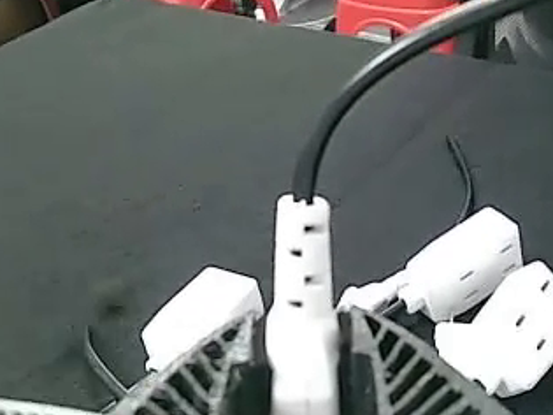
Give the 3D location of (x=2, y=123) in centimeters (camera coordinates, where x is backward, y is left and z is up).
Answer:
(-58.7, 19.1, 5.8)

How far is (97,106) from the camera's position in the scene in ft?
1.90

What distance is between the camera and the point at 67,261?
43.0cm

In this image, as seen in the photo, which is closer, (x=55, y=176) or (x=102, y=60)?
(x=55, y=176)

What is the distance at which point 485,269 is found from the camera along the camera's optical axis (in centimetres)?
32.4

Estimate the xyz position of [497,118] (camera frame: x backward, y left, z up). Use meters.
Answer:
(-0.452, -0.128, 0.051)

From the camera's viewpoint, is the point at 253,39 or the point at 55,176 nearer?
the point at 55,176

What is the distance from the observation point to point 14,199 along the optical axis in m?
0.49

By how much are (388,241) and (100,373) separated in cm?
14.4

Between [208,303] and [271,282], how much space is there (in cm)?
4.4

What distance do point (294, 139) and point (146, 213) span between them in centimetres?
9.9

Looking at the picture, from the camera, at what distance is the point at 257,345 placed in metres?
0.12

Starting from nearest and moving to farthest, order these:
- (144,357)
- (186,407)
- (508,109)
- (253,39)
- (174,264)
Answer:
(186,407) → (144,357) → (174,264) → (508,109) → (253,39)

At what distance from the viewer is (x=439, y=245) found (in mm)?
336

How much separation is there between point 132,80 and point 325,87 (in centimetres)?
15.7

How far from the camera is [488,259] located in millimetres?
325

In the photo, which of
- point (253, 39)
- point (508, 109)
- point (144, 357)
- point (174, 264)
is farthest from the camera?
point (253, 39)

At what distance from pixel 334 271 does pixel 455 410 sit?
0.892 feet

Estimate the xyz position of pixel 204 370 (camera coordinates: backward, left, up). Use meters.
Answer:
(-0.115, 0.010, -0.023)

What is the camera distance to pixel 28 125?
22.65 inches

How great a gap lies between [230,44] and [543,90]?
0.25 meters

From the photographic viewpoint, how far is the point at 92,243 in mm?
439
